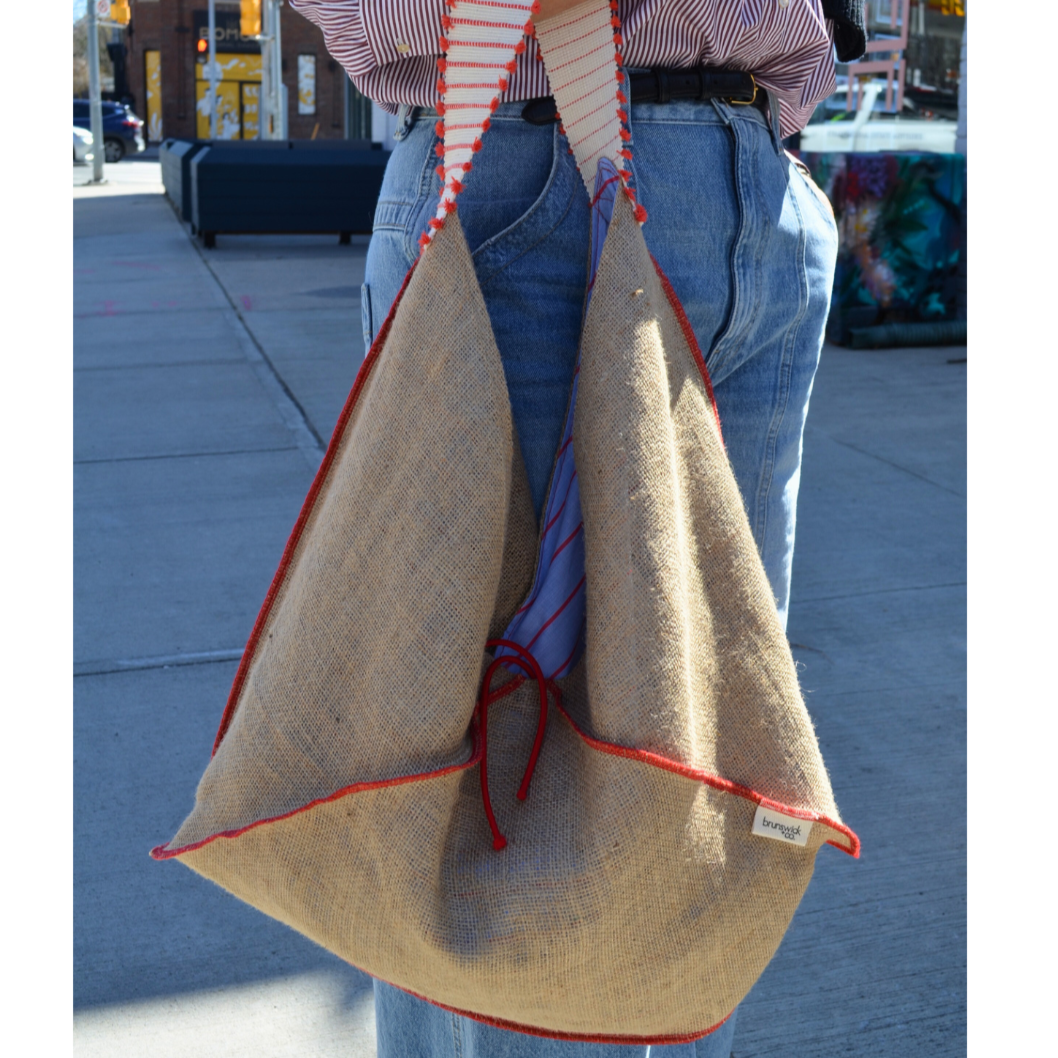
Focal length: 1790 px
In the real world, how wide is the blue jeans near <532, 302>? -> 37 centimetres
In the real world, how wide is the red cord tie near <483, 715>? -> 5 centimetres
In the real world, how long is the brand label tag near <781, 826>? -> 4 centimetres
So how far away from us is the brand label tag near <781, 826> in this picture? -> 130 centimetres
